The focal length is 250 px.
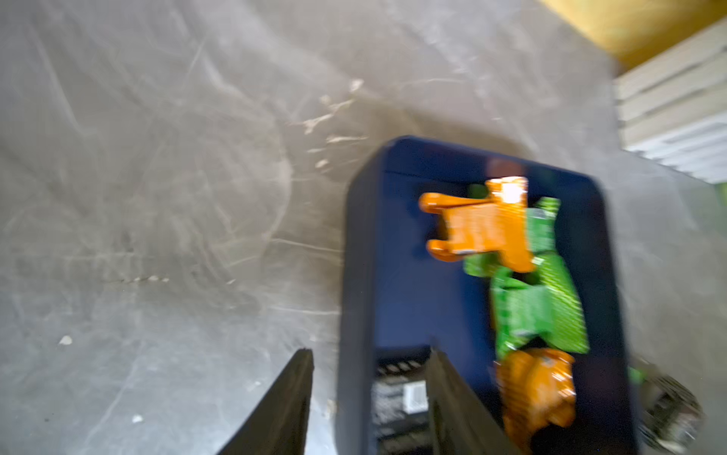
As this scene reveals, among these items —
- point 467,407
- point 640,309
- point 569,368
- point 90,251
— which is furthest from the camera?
point 640,309

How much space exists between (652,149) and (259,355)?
472mm

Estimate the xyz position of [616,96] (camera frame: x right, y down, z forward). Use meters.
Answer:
(0.322, -0.149, 0.324)

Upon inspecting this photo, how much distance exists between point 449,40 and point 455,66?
0.081 ft

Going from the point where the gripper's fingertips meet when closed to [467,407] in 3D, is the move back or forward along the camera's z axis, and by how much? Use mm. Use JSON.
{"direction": "back", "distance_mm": 29}

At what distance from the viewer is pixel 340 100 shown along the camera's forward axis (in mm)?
193

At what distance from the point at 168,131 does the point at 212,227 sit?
0.060 metres

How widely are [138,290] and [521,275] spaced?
0.846 ft

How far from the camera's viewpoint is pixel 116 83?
0.483 ft

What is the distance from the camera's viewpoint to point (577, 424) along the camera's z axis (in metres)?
0.191

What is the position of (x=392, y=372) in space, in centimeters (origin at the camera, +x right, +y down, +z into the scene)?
(1.8, 9.1, 16.2)

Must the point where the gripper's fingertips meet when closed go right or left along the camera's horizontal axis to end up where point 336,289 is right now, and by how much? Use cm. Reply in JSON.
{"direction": "left", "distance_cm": 1.9}

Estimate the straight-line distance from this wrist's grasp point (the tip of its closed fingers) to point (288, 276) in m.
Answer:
0.085

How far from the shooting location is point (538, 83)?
0.276 metres

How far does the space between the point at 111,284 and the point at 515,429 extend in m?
0.271

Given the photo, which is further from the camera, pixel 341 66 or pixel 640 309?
pixel 640 309

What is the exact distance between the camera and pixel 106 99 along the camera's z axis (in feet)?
0.474

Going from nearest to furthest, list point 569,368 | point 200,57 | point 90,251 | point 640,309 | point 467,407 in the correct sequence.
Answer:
point 467,407
point 90,251
point 200,57
point 569,368
point 640,309

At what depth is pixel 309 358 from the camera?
0.091 metres

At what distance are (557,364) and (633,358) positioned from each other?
152 mm

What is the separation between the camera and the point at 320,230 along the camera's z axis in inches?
6.84

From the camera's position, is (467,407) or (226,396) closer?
(467,407)

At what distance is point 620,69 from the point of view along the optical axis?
339 millimetres

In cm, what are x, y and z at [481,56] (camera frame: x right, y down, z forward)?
(11.6, -15.3, 25.2)

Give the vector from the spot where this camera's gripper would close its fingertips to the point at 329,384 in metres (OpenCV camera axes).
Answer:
(-0.023, 0.046, 0.066)

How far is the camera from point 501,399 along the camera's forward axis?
196 mm

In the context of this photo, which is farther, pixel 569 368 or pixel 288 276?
pixel 569 368
